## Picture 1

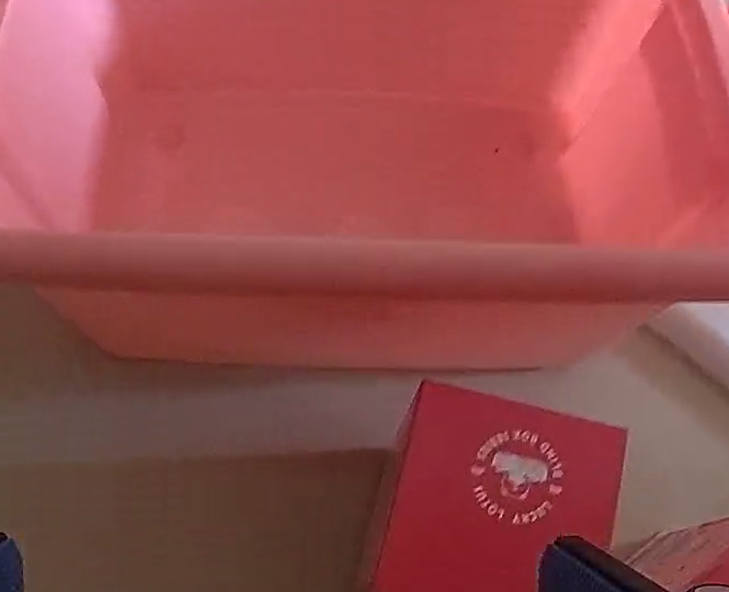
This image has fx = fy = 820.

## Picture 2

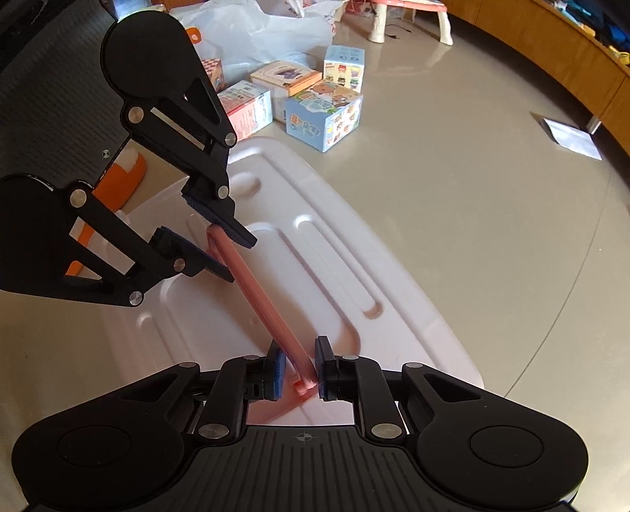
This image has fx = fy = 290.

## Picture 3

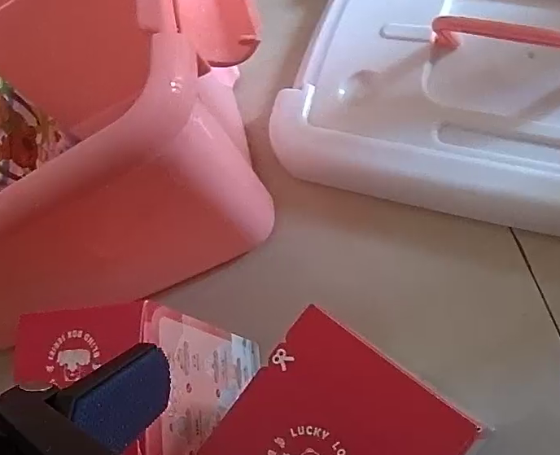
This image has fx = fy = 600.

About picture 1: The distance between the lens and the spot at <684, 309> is 14.9 inches.
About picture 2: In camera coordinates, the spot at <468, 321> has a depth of 13.4 inches.
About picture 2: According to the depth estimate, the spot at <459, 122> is 19.5 inches from the camera.
